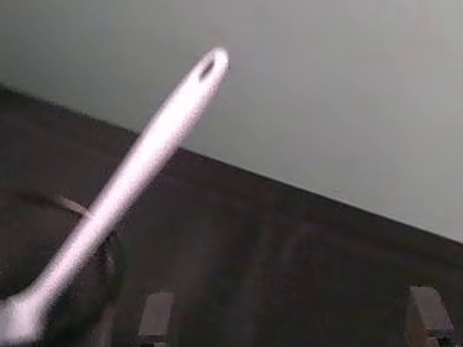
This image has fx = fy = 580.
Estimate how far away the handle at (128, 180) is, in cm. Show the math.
Physical size ≈ 12.9 cm
Endpoints: (40, 298), (226, 51)
Apparent size = √((226 − 40)² + (298 − 51)²) = 309 px
Distance from the camera = focal length × physical size / apparent size = 580 × 12.9 / 309 = 24.2 cm
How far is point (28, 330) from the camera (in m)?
0.240
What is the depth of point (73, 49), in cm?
88.9
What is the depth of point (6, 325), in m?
0.240
